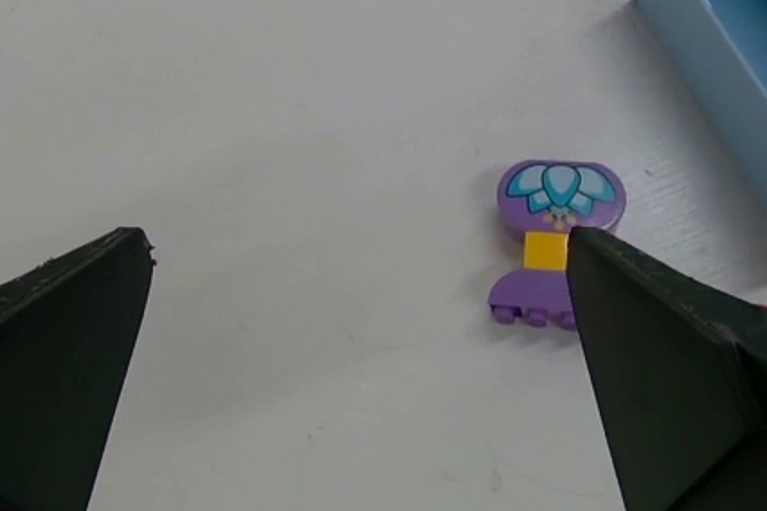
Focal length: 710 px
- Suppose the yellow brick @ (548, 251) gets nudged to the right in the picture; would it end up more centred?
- No
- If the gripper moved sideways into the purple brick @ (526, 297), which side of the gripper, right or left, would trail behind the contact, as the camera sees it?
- Left
